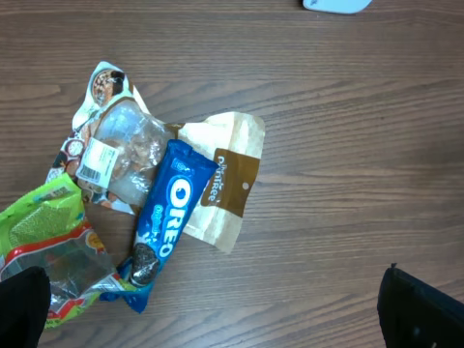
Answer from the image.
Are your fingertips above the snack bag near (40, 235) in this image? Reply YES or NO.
NO.
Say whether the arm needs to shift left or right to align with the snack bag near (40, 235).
Easy: left.
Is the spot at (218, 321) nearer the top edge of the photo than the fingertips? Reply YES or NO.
NO.
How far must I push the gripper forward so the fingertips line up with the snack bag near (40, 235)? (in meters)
Estimated 0.181 m.
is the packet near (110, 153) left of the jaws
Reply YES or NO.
YES.
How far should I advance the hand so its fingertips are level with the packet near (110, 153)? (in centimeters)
Around 23.7 cm forward.
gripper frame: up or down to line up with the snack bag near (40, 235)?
Move the gripper down.
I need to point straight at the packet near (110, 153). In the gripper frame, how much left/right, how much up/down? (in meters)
The gripper should go 0.105 m left and 0.053 m down.
